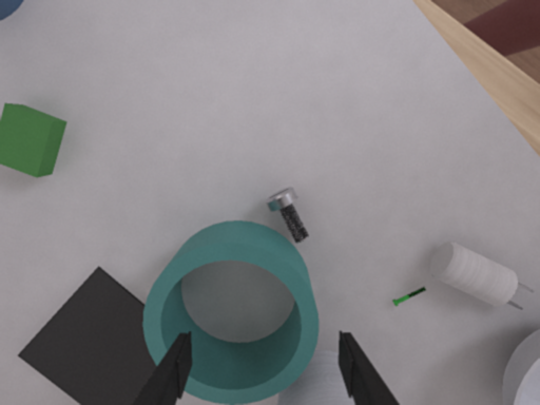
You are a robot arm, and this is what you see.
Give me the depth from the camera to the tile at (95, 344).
260 mm
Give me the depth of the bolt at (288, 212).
231 mm
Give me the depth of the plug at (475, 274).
227 mm
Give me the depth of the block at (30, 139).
221 mm
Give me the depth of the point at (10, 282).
255 mm
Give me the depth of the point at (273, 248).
208 mm
